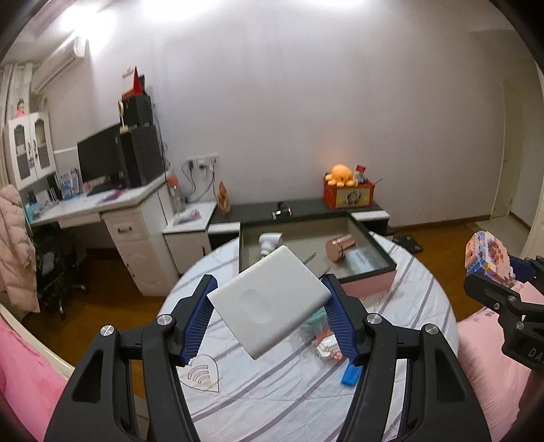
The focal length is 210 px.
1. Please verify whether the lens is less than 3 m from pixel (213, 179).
yes
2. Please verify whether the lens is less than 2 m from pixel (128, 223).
yes
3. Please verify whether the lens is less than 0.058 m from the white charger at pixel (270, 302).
no
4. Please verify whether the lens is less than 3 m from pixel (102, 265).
yes
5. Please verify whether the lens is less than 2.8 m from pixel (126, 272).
yes
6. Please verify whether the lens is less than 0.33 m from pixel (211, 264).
no
